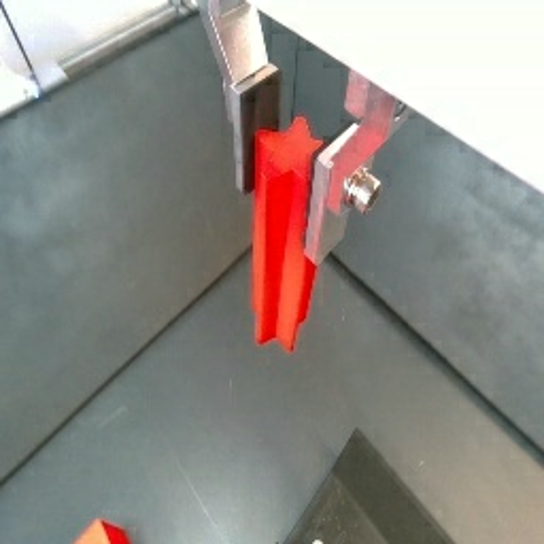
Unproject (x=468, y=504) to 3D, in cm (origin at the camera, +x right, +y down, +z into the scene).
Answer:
(18.1, 15.4, 29.4)

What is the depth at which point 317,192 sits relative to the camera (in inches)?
4.72

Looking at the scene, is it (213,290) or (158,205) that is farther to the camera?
(213,290)

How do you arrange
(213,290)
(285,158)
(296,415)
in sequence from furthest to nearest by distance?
(213,290), (296,415), (285,158)

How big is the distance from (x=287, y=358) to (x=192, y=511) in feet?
0.48

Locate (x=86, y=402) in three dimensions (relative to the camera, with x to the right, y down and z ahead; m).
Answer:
(-0.188, 0.101, 0.346)

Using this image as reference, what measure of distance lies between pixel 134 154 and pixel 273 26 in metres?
0.19

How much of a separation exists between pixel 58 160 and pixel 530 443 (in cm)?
49.8

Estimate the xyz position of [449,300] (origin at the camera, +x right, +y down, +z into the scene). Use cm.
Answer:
(19.2, 2.1, 34.5)

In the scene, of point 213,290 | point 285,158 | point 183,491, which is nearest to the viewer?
point 285,158

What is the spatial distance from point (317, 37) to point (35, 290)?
0.34 m

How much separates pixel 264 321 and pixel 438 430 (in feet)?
0.77

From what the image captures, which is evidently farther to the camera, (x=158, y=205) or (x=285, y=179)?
(x=158, y=205)

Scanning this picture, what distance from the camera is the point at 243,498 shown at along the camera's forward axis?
0.30m

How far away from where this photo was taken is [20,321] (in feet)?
1.03

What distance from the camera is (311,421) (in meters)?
0.33

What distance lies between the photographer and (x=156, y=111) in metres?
0.36

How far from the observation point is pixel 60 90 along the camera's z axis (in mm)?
322

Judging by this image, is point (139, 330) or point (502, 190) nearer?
point (502, 190)

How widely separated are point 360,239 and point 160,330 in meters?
0.25

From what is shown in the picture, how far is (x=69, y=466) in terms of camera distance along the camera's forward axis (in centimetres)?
32.1

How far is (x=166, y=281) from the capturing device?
37.8cm

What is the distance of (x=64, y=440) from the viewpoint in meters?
0.33
